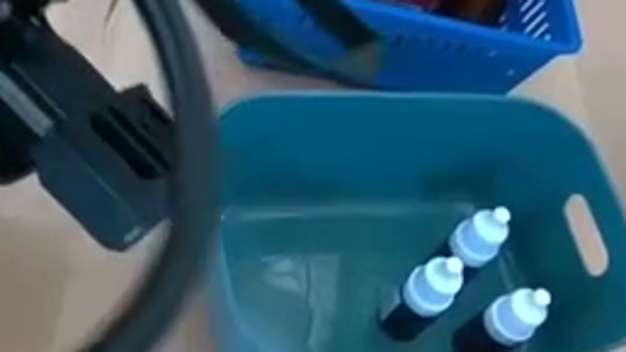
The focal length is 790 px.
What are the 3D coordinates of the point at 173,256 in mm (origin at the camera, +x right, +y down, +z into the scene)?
(-14, 8, 78)

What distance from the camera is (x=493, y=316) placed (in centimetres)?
28.9

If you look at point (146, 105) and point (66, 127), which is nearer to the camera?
point (66, 127)

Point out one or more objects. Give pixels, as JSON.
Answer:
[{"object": "grey-blue tray", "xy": [454, 299]}]

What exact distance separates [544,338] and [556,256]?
3.3cm

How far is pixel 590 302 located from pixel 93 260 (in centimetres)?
18.8

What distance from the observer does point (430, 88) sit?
0.37 metres

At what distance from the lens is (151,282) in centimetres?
7.6

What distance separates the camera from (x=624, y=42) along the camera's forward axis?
0.46 metres

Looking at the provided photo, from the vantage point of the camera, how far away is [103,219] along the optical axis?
0.625 feet

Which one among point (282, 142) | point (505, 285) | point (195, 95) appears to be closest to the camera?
point (195, 95)

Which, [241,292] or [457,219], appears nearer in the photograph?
[241,292]

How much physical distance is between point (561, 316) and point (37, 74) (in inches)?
8.50

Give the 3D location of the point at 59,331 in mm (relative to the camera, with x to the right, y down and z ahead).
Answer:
(-90, 55, 269)

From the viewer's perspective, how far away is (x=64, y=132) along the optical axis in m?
0.19

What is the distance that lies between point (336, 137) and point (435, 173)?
0.179ft

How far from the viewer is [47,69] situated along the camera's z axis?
209 mm

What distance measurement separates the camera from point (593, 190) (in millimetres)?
312
